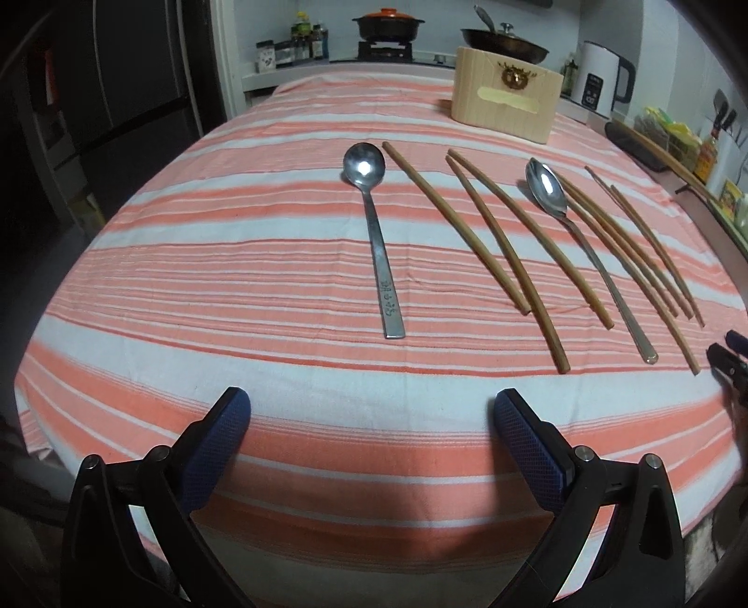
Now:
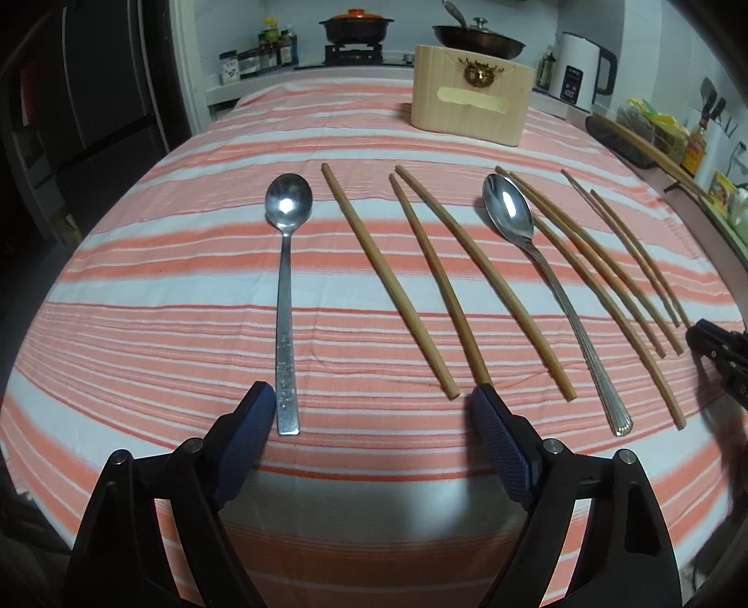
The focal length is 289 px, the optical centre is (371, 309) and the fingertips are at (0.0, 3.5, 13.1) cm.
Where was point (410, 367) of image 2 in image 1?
[490, 290]
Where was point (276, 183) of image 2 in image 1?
[356, 148]
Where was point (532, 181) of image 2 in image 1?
[562, 172]
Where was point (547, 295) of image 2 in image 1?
[582, 255]
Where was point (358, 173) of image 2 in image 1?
[416, 152]
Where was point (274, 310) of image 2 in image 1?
[368, 244]
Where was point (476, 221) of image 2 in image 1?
[520, 197]
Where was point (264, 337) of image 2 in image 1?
[362, 263]
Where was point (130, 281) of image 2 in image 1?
[200, 224]
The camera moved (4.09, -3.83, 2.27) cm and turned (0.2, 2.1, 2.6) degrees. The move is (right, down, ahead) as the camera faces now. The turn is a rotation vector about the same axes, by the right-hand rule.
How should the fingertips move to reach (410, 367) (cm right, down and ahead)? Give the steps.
Match in image 1: (490, 290)
Lens distortion: small
Corrected for the turn = (490, 290) rotated by (-0.2, -2.1, -2.6) degrees = (477, 286)
Disparity in y = 286 − 367 = -81 px
Pixels from centre = 286 − 309 = -23 px
Depth = (focal length × move down − pixels from centre × move ahead) ÷ disparity = (289 × (-3.83) − (-23) × 2.27) ÷ (-81) = (-1106.87 − (-52.21)) ÷ (-81) = -1054.66 ÷ (-81) = 13.0 cm
Right of the camera = (x − centre x) × depth ÷ focal length = (410 − 371) × 13.0 ÷ 289 = 1.8 cm
Down from the camera = (y − centre y) × depth ÷ focal length = (367 − 309) × 13.0 ÷ 289 = 2.6 cm
Offset = (right, down, depth) − fingertips = (1.8, 2.6, 13.0) − (0.0, 3.5, 13.1) = (1.8, -0.9, -0.1) cm
Between the fingers? yes
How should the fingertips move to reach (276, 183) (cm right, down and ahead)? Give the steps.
Match in image 1: (356, 148)
Lens distortion: too large to triangulate
Depth by eye ≈ 19.0 cm
Right of the camera ≈ -6.9 cm
Down from the camera ≈ -9.3 cm
Offset = (right, down, depth) − fingertips = (-6.9, -9.3, 19.0) − (0.0, 3.5, 13.1) = (-6.9, -12.8, 5.9) cm
Between the fingers? no
